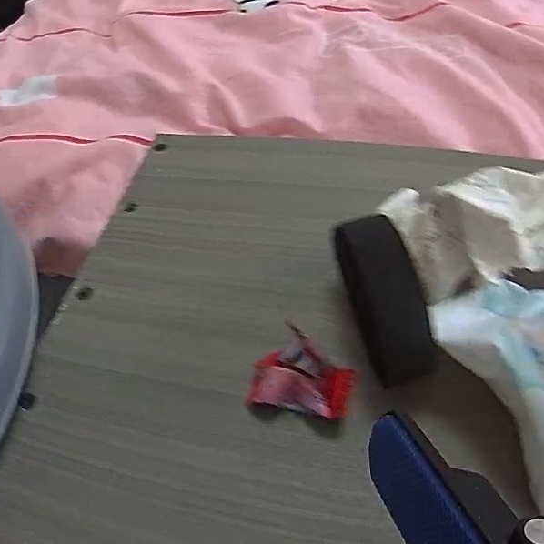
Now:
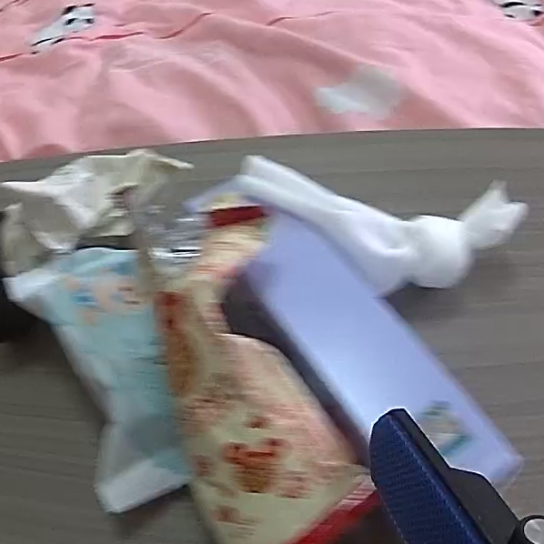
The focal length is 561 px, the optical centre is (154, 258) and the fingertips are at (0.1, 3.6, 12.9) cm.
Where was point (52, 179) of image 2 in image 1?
[473, 191]
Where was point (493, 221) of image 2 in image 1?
out of view
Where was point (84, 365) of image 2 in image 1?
out of view
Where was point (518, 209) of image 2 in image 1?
out of view
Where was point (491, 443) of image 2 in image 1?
out of view
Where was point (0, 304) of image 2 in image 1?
[416, 342]
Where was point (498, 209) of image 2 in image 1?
out of view
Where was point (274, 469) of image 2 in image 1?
out of view
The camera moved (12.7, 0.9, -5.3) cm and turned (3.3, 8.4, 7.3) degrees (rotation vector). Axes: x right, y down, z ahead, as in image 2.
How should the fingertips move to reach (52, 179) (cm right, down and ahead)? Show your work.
In image 1: (473, 191)
Lens distortion: too large to triangulate
Depth ≈ 23.4 cm
Right of the camera = (x − centre x) × depth / focal length = (52 − 154) × 23.4 / 561 = -4.3 cm
Down from the camera = (y − centre y) × depth / focal length = (179 − 258) × 23.4 / 561 = -3.3 cm
From the fingertips = (right, down, depth) − fingertips = (-4.3, -3.3, 23.4) − (0.1, 3.6, 12.9) = (-4.4, -6.9, 10.5) cm
Is that point where the fingertips would close? no
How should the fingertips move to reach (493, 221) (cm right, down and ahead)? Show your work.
In image 1: out of view, so can't triangulate
Depth ≈ 19.1 cm
Right of the camera ≈ 13.3 cm
Down from the camera ≈ -1.5 cm
From the fingertips = (right, down, depth) − fingertips = (13.3, -1.5, 19.1) − (0.1, 3.6, 12.9) = (13.2, -5.1, 6.2) cm
Is that point where the fingertips would close? no
